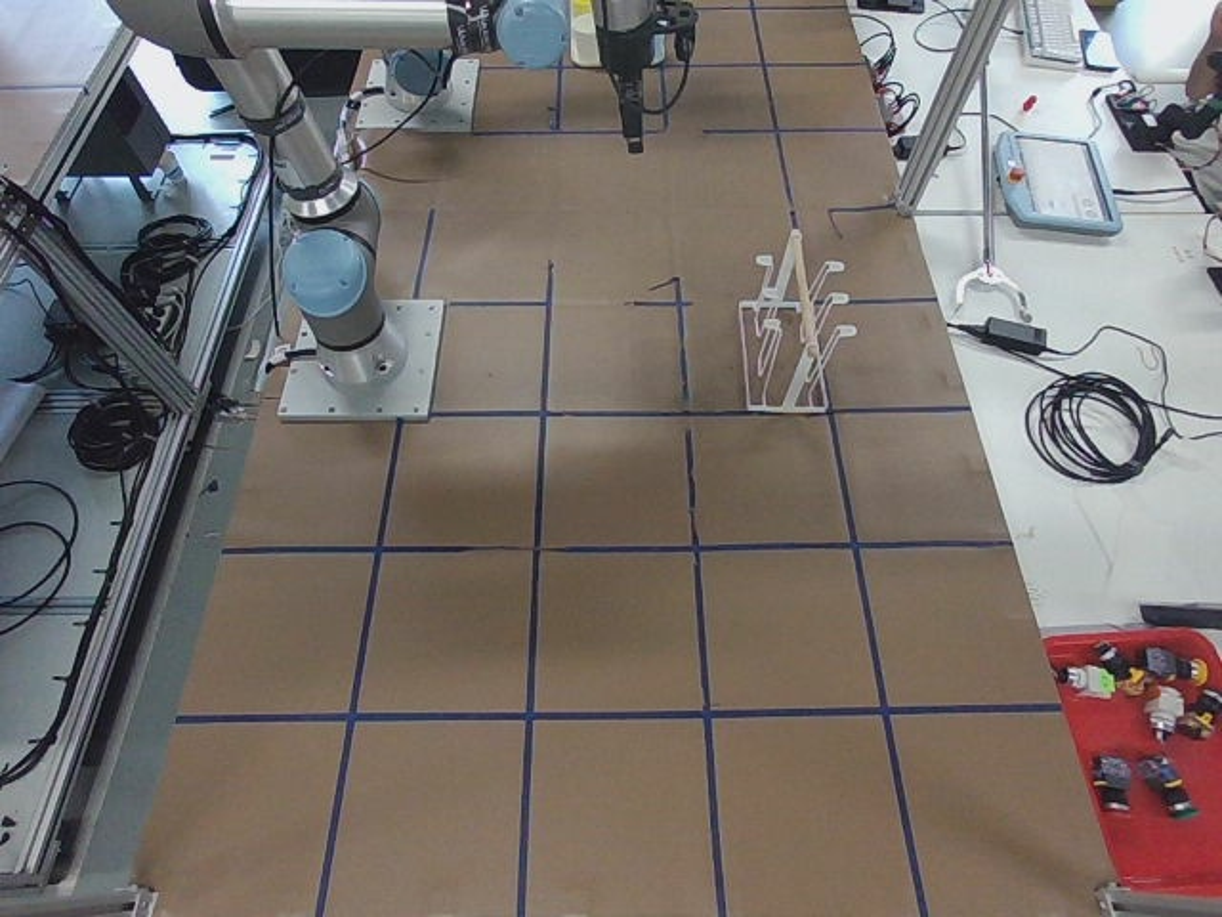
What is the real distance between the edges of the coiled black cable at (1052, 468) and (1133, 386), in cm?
23.3
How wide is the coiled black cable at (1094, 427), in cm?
20.9
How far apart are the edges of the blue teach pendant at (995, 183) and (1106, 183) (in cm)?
23.2
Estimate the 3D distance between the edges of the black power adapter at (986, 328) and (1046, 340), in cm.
11.1
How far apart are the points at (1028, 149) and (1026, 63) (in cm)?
38.4
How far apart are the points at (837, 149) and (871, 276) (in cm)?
36.3
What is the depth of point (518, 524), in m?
1.084
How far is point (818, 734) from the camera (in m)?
0.932
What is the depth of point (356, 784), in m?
0.907
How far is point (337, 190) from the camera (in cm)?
106.0
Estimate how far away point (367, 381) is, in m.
1.183
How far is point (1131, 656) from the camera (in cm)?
102.9
